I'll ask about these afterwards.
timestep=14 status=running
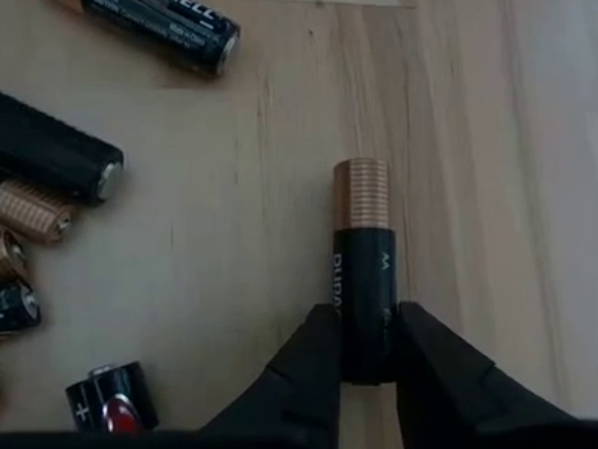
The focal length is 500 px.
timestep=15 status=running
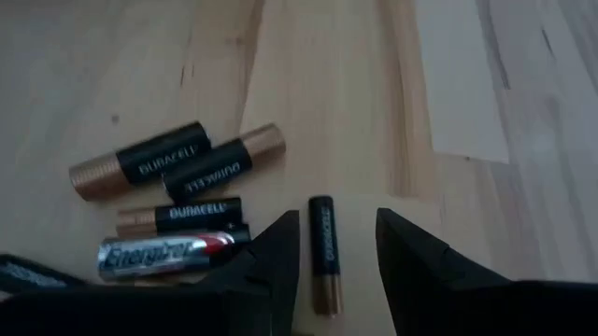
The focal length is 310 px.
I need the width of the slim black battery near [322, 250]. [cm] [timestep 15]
It's about 1.0 cm across.

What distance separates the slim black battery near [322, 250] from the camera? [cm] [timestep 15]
The slim black battery near [322, 250] sits about 11.0 cm away.

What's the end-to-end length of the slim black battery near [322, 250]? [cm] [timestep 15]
4.3 cm or so.

